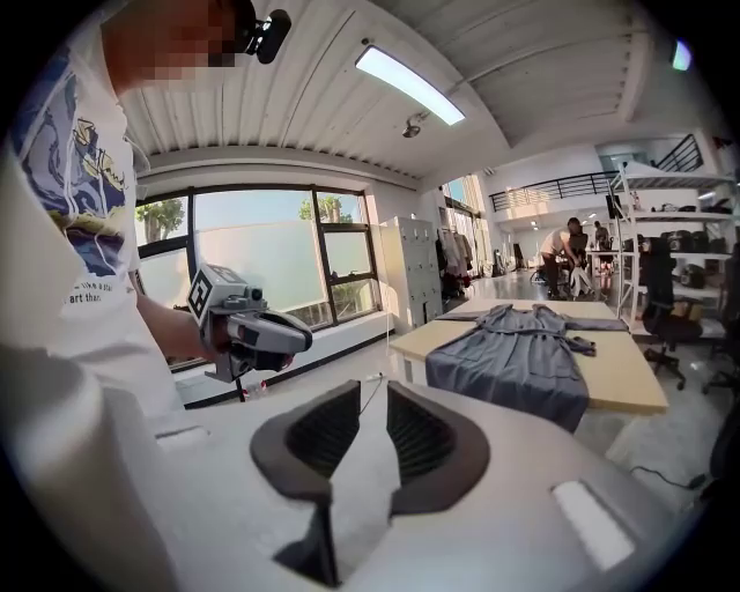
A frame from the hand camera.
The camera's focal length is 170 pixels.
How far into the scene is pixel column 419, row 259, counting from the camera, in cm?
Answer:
The depth is 266.5 cm.
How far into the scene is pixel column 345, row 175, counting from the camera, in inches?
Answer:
Pixel column 345, row 175 sits about 91.9 in away.
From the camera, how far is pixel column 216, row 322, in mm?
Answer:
That's 170 mm.
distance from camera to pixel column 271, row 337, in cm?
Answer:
That's 17.6 cm.
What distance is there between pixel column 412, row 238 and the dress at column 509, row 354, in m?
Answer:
My estimate is 2.344 m.
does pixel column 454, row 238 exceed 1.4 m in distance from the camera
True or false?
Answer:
true
